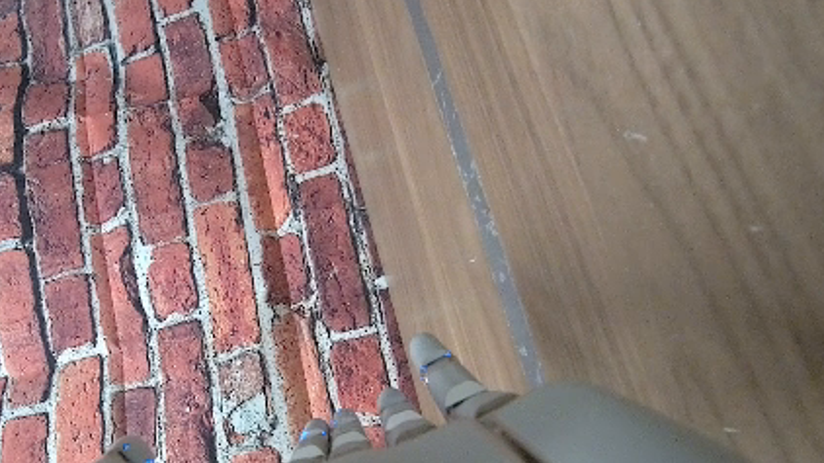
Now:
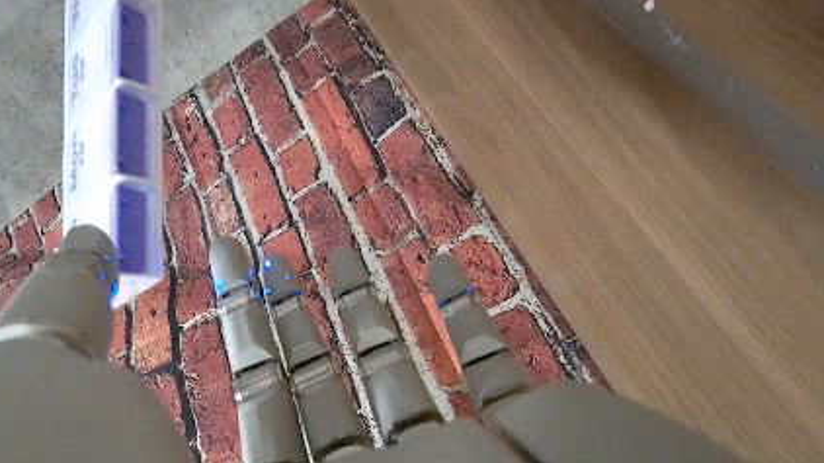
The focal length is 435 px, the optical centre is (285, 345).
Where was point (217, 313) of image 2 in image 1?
[67, 124]
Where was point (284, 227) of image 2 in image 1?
[149, 51]
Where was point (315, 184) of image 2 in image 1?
[187, 12]
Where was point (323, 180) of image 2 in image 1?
[195, 10]
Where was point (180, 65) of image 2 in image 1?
out of view
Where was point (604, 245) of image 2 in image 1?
[373, 118]
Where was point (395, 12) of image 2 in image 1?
out of view
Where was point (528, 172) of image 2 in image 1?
[345, 44]
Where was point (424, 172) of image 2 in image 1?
[288, 30]
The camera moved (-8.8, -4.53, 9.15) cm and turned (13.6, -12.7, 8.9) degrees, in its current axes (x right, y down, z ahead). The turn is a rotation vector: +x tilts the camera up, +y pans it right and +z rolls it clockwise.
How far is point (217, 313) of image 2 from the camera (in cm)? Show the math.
Same point in image 1: (67, 124)
Lens distortion: small, but non-square pixels can throw off triangulation
Depth ≈ 59.3 cm
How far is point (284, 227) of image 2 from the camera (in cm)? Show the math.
Same point in image 1: (149, 51)
Lens distortion: small, but non-square pixels can throw off triangulation
Depth ≈ 63.3 cm
